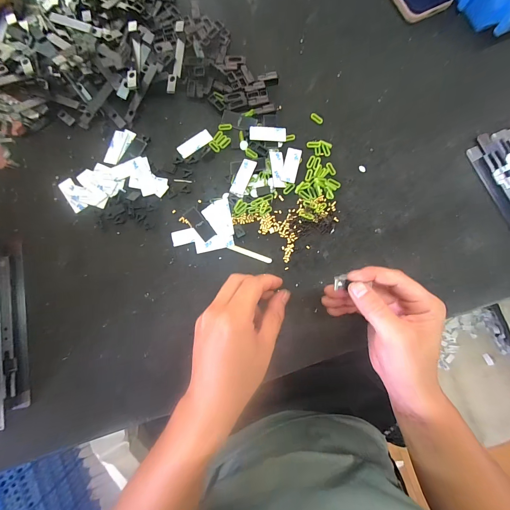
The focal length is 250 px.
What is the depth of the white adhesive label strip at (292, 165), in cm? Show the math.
Opposite edges: (295, 148), (286, 182)
Actual size ~ 4.9 cm
Size in pixels = sqrt((295 - 286)**2 + (182 - 148)**2) = 35 px
Distance = focal length * actual size / size in pixels = 250 * 4.9 / 35 = 35.0 cm
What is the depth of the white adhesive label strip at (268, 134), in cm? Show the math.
Opposite edges: (249, 133), (286, 135)
Actual size ~ 5.3 cm
Size in pixels = sqrt((286 - 249)**2 + (135 - 133)**2) = 37 px
Distance = focal length * actual size / size in pixels = 250 * 5.3 / 37 = 35.8 cm
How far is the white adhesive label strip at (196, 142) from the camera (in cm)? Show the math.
Opposite edges: (179, 154), (209, 133)
Actual size ~ 5.2 cm
Size in pixels = sqrt((209 - 179)**2 + (154 - 133)**2) = 37 px
Distance = focal length * actual size / size in pixels = 250 * 5.2 / 37 = 35.1 cm
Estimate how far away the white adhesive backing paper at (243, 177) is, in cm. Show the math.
Opposite edges: (250, 160), (235, 195)
Actual size ~ 5.3 cm
Size in pixels = sqrt((250 - 235)**2 + (195 - 160)**2) = 38 px
Distance = focal length * actual size / size in pixels = 250 * 5.3 / 38 = 34.9 cm
